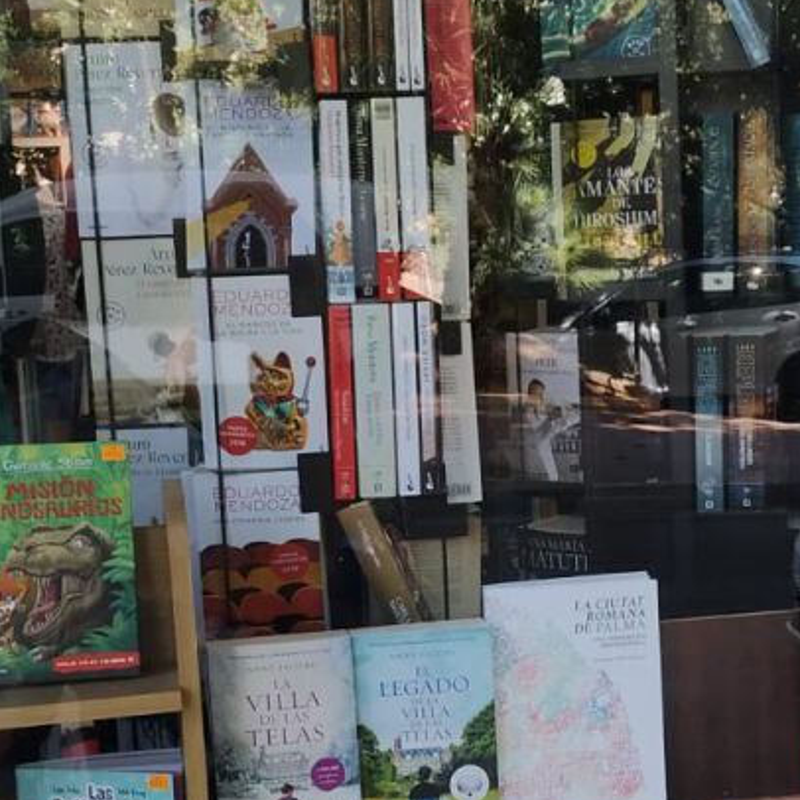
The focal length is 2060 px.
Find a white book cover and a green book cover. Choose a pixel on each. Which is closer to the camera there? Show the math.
White book cover: at (578, 696), depth ≈ 192.6 cm
Green book cover: at (48, 562), depth ≈ 173.7 cm
Comparison: 173.7 < 192.6
Closer to the camera: green book cover
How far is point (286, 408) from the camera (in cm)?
236.7
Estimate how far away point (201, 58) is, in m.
2.438
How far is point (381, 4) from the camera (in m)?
2.385
